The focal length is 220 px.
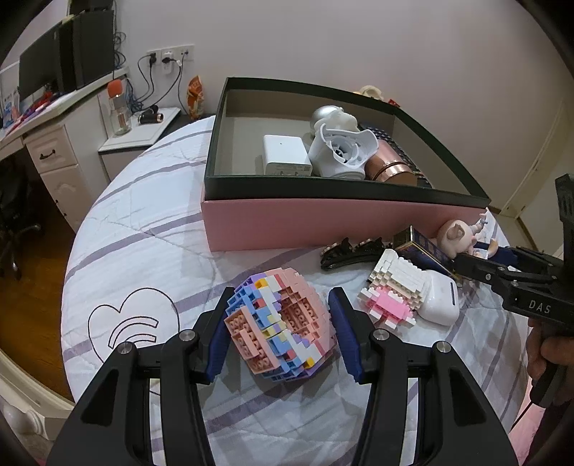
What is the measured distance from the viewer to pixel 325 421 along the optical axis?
0.08 metres

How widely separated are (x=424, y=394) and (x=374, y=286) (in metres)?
0.08

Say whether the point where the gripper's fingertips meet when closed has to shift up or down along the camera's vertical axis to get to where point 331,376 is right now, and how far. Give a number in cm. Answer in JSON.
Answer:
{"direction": "down", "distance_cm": 4.2}

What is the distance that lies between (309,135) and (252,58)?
0.89 metres

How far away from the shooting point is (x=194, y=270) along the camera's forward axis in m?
0.13

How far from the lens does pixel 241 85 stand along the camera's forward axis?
0.24m

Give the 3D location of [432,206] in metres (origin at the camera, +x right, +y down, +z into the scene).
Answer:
(0.116, -0.023, 0.142)

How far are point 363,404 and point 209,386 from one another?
0.08 m

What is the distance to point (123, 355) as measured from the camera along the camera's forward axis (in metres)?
0.06

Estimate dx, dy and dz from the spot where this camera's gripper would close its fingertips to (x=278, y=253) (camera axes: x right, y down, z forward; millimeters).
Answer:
(-2, -23, 16)

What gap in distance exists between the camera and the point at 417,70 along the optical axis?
785 mm

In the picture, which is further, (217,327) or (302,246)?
(302,246)

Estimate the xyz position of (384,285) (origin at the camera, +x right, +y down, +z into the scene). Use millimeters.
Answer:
(63, 30, 123)

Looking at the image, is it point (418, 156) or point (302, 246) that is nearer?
point (302, 246)

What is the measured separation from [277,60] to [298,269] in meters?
1.07

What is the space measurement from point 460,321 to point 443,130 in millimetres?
1572

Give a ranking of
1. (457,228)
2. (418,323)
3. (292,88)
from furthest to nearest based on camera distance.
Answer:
(292,88), (457,228), (418,323)

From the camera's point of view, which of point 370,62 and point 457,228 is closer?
point 457,228

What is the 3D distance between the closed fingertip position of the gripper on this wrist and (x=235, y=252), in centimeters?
3.9

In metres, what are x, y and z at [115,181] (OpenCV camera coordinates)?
(-0.165, -0.054, 0.169)

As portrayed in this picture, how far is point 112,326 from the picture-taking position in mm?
92

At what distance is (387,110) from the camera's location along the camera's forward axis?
11.56 inches

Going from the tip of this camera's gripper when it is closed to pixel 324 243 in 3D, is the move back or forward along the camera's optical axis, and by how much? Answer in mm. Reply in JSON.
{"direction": "forward", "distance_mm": 23}

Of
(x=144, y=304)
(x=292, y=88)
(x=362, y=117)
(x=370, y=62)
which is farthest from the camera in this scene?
(x=370, y=62)

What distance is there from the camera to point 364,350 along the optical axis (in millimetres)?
69

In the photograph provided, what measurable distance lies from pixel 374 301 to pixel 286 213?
0.07 meters

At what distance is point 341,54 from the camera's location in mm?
771
